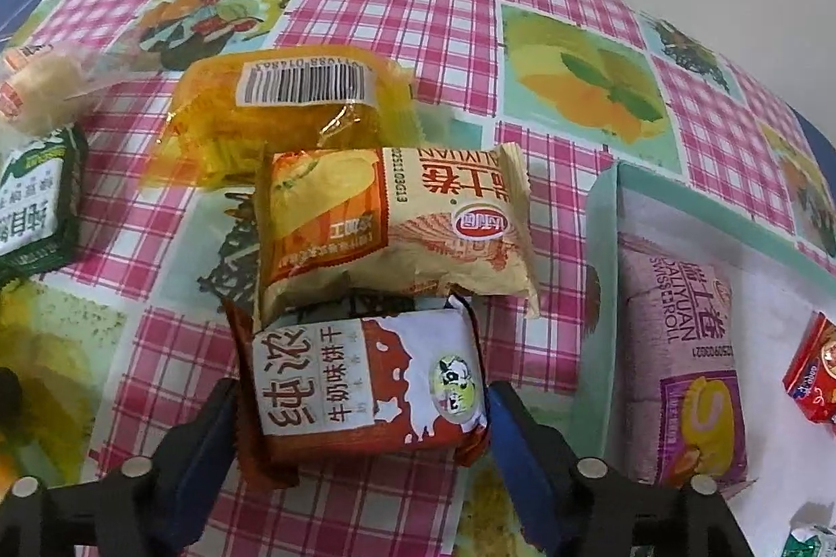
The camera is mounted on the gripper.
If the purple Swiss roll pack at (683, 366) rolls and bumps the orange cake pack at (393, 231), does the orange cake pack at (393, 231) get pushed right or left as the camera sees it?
Left.
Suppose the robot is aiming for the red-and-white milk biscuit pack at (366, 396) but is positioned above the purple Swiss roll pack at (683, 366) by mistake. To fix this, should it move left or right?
Left.
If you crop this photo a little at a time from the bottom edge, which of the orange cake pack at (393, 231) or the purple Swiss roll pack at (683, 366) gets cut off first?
The purple Swiss roll pack.
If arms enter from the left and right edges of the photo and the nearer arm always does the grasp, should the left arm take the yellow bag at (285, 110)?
Yes.
